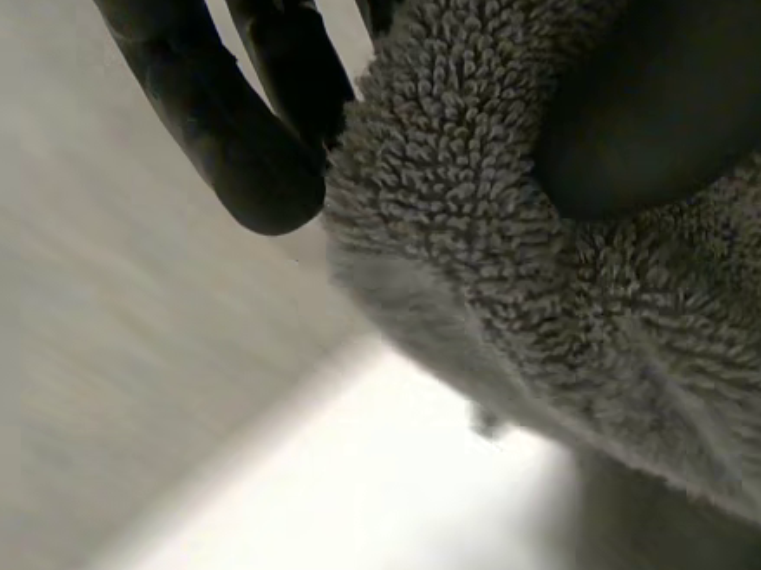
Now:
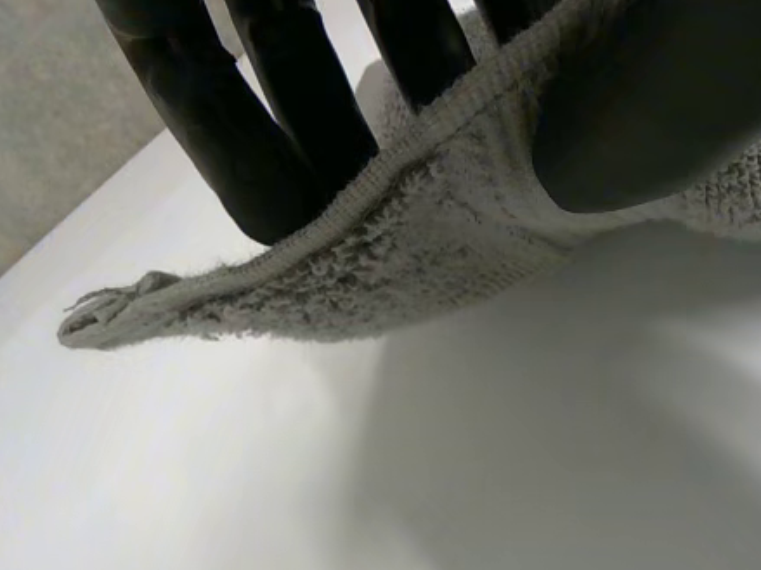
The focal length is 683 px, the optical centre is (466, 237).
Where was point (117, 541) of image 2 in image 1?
out of view
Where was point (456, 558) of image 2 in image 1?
out of view
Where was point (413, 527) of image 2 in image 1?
out of view
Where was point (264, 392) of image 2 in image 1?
out of view
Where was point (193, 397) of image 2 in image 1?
out of view
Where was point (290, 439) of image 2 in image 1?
out of view
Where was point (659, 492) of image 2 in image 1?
out of view
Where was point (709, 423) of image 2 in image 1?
out of view
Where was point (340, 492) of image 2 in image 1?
out of view
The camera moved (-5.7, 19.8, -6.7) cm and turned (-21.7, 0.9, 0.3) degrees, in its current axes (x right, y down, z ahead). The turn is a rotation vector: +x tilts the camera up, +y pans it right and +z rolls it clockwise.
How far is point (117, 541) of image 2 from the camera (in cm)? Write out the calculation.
Match in image 1: out of view, so can't triangulate
Estimated depth ≈ 25.7 cm
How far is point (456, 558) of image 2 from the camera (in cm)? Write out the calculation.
Match in image 1: out of view, so can't triangulate
Estimated depth ≈ 17.6 cm
